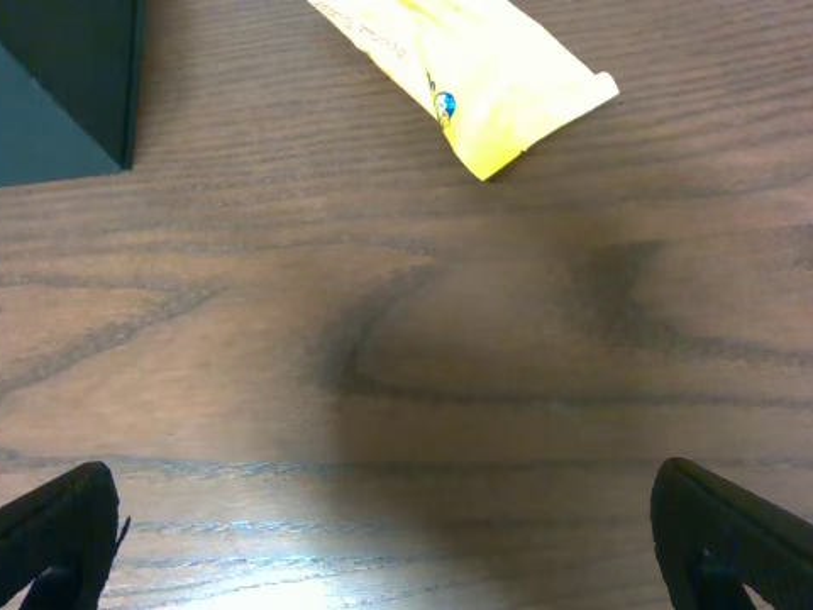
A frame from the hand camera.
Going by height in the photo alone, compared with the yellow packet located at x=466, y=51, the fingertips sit lower.
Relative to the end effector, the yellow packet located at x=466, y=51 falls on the right.
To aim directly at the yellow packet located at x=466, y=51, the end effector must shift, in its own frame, up.
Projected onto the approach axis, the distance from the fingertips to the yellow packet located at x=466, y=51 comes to 13.8 centimetres.
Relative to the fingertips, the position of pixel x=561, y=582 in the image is lower.
